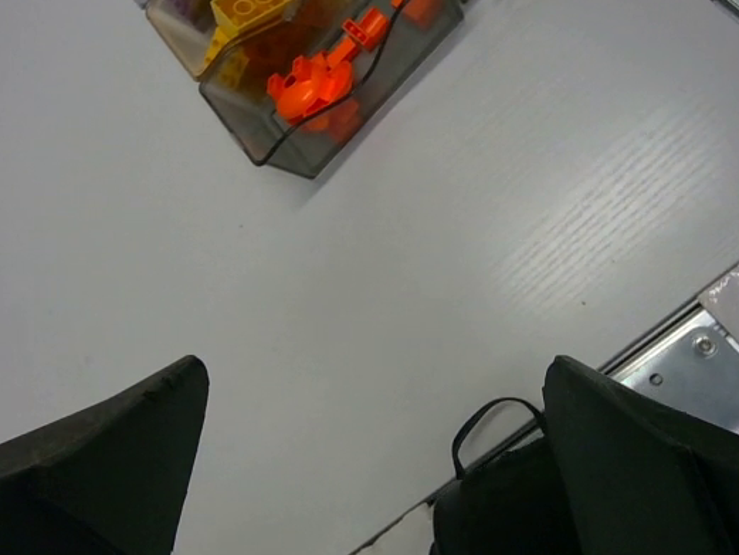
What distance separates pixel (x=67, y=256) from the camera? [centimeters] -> 51.3 centimeters
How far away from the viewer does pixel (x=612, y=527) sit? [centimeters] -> 10.4 centimeters
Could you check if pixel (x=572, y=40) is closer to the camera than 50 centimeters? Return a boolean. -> True
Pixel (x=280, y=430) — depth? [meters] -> 0.405 meters
